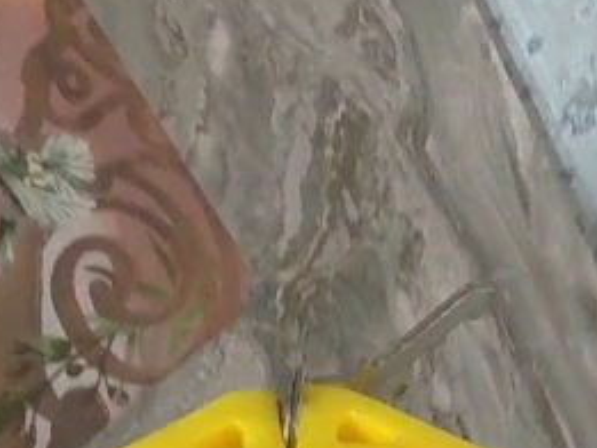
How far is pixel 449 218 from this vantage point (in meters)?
0.481

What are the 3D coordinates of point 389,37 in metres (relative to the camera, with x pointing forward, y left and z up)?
(0.511, -0.053, 0.109)

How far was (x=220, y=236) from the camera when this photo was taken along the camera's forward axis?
0.822ft

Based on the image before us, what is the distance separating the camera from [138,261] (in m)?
0.229

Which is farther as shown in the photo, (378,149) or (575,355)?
(575,355)

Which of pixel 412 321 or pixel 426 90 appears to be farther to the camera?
pixel 426 90

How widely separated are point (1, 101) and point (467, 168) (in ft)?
1.115

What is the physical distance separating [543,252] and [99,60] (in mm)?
355

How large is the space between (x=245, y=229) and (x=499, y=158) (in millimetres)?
219

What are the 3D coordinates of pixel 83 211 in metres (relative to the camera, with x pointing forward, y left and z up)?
(0.223, 0.053, 0.003)

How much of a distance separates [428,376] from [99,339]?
0.238 meters

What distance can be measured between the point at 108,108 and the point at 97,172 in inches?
0.80

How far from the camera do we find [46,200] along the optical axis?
217 millimetres

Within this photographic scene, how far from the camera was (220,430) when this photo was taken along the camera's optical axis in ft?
0.279

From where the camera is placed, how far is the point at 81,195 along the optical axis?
8.83 inches

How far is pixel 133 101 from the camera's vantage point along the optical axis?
0.809 ft

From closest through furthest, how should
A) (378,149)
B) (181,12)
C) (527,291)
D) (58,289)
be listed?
1. (58,289)
2. (181,12)
3. (378,149)
4. (527,291)

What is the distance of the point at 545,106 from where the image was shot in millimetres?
601

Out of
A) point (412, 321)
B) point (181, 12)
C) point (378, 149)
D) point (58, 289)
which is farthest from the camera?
point (378, 149)

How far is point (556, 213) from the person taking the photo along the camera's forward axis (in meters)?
0.560

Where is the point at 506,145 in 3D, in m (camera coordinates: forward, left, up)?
(0.552, -0.128, 0.049)

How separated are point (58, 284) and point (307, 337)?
18.2 cm
